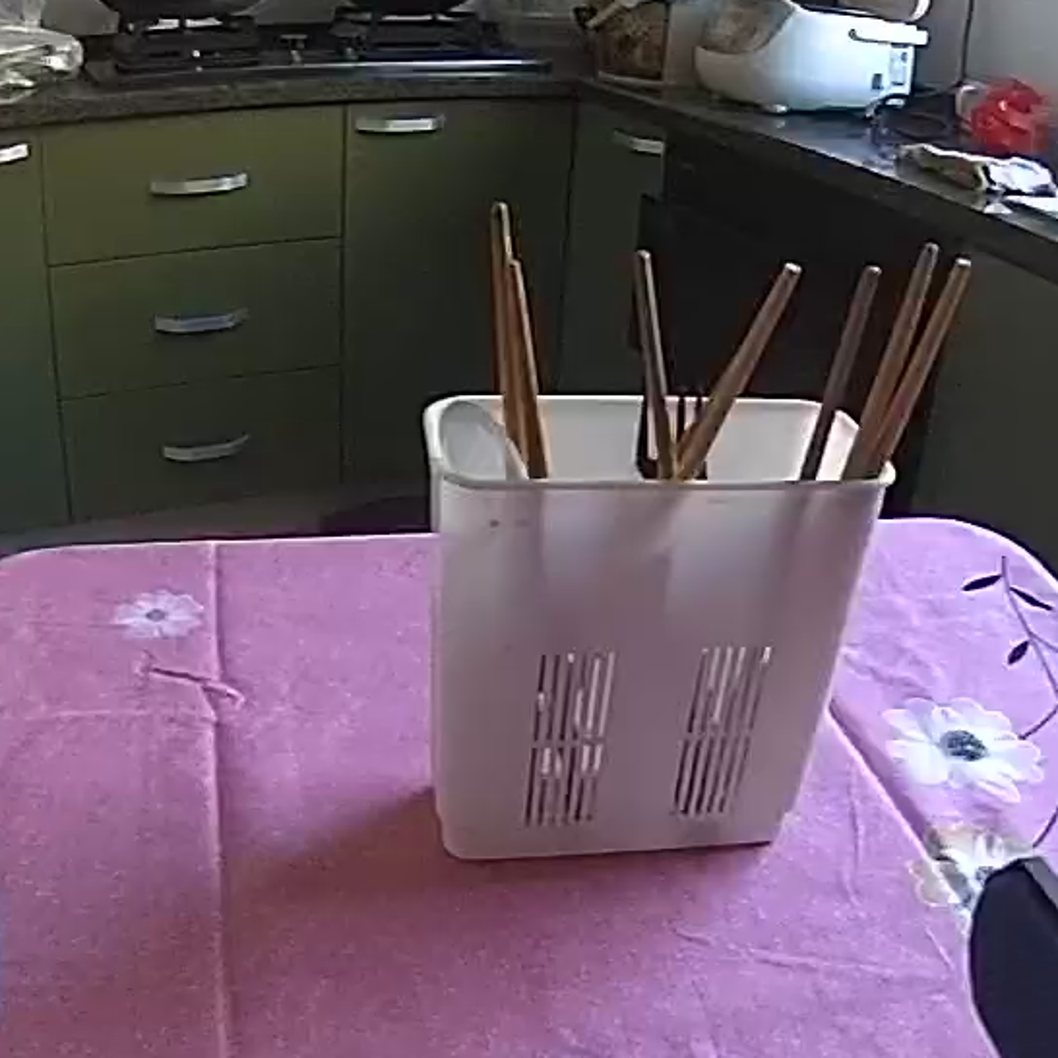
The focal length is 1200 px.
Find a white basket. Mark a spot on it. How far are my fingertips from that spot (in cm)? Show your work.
Where the fingertips would meet: at (476, 855), depth ≈ 13.1 cm
White basket: at (636, 644), depth ≈ 37.8 cm
Forward = object depth - fingertip depth = 37.8 - 13.1 = 24.7 cm
Right of the fingertips ≈ 5.1 cm
Down from the fingertips ≈ -0.3 cm
Total distance = sqrt(forward^2 + right^2 + down^2) = sqrt(24.7^2 + 5.1^2 + (-0.3)^2) = 25.2 cm
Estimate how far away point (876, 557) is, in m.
0.637
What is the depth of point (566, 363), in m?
2.090
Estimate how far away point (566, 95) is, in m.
1.868
